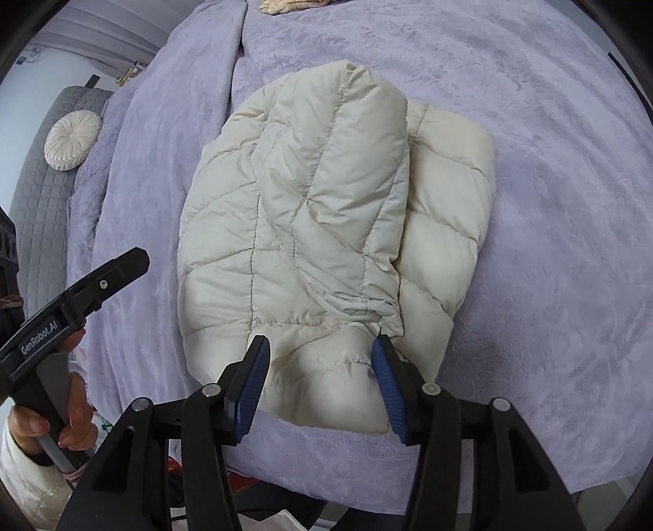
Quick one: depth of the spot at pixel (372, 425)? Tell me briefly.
Roughly 0.099 m from the viewpoint.
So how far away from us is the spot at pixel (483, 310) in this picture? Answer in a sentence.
The depth is 0.168 m.
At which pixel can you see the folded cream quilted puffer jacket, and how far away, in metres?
(326, 228), 0.121 m
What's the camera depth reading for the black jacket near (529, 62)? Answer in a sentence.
This photo doesn't show any black jacket.
